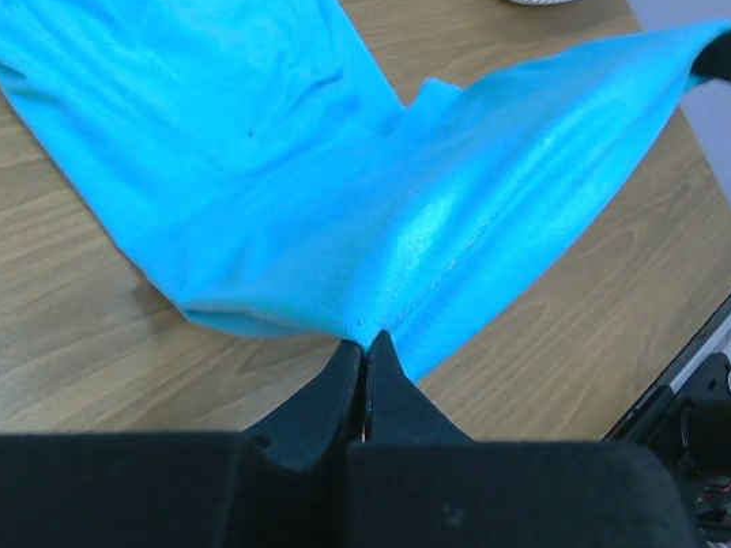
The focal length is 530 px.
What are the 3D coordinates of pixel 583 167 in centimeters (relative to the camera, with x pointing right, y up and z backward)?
(7.3, 3.6, -17.5)

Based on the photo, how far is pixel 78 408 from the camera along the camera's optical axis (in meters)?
0.249

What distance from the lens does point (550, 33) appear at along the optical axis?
50.1 cm

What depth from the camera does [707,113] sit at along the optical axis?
579 millimetres

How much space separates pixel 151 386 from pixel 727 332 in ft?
1.774

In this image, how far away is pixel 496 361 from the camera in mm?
372

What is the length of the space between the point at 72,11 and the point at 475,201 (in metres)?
0.245

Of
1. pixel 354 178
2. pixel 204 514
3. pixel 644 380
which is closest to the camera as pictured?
pixel 204 514

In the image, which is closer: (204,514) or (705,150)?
(204,514)

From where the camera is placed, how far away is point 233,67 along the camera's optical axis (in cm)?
31.7

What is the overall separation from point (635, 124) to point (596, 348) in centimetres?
27.9

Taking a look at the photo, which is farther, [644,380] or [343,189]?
[644,380]

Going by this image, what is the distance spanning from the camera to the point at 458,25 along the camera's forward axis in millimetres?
439

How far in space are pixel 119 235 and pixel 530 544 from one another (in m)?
0.279

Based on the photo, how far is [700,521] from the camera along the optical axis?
1.465 ft

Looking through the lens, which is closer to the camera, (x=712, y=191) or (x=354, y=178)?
(x=354, y=178)

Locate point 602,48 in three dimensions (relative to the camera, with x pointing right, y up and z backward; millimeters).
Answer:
(103, 98, -225)

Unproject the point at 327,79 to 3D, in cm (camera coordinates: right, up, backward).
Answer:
(-2.5, 12.7, -34.8)

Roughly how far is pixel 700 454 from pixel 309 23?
443mm

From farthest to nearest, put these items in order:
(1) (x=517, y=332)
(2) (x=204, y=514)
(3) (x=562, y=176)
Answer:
1. (1) (x=517, y=332)
2. (3) (x=562, y=176)
3. (2) (x=204, y=514)

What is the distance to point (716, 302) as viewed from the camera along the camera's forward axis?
0.526m

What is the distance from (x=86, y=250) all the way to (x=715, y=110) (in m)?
0.634

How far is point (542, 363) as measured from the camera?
1.287 ft
